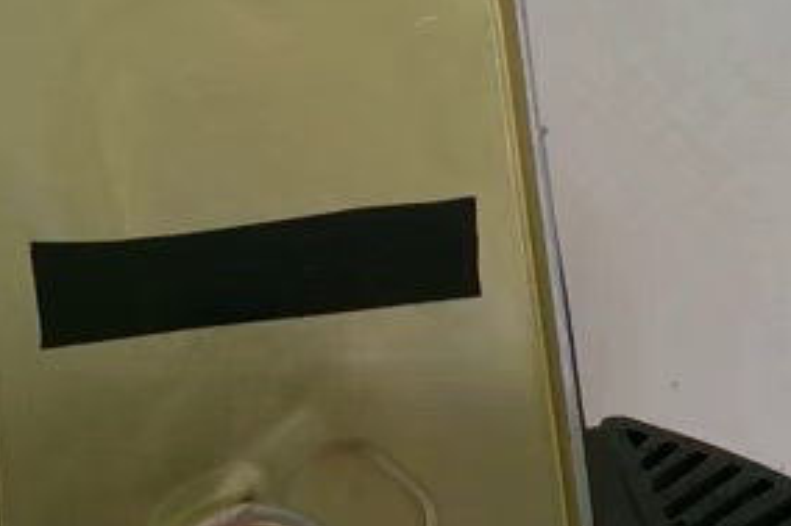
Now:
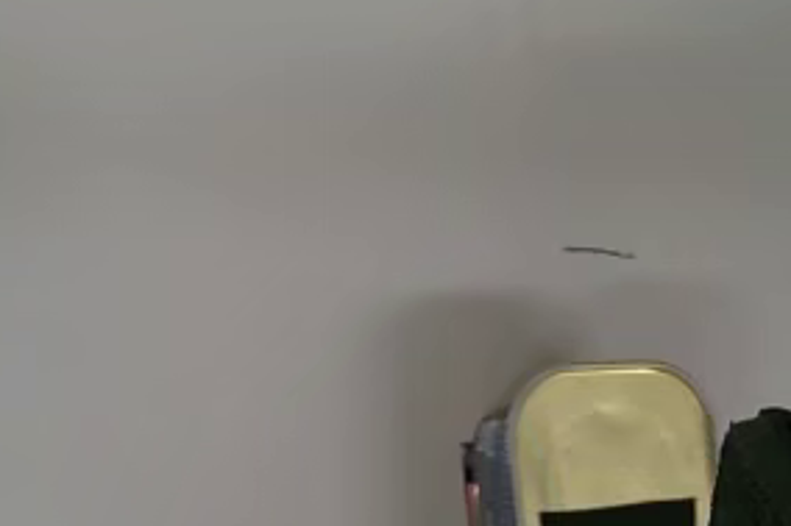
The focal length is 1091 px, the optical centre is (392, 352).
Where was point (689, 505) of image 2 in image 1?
[465, 216]
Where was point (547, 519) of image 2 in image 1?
[62, 263]
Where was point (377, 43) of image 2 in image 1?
out of view
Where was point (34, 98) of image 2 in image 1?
out of view
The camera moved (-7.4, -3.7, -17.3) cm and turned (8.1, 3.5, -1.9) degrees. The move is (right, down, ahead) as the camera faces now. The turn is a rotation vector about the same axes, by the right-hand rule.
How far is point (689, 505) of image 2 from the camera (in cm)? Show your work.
Same point in image 1: (465, 216)
Lens distortion: small
Without the rotation = (465, 216) rotated by (-8.1, -3.5, 1.9) degrees = (400, 372)
Parallax in x = 400 - 689 = -289 px
Pixels from centre = 400 - 392 = 8 px
Depth = (focal length * move right - pixels from centre * move ahead) / parallax = (1091 * (-7.4) - 8 * (-17.3)) / (-289) = (-8073.4 - (-138.4)) / (-289) = -7935 / (-289) = 27.5 cm
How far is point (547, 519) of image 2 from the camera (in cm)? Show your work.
Same point in image 1: (62, 263)
Lens distortion: small
Without the rotation = (62, 263) rotated by (-8.1, -3.5, 1.9) degrees = (-11, 405)
Parallax in x = -11 - 547 = -558 px
Pixels from centre = -11 - 392 = -403 px
Depth = (focal length * move right - pixels from centre * move ahead) / parallax = (1091 * (-7.4) - (-403) * (-17.3)) / (-558) = (-8073.4 - 6971.9) / (-558) = -15045.3 / (-558) = 27.0 cm
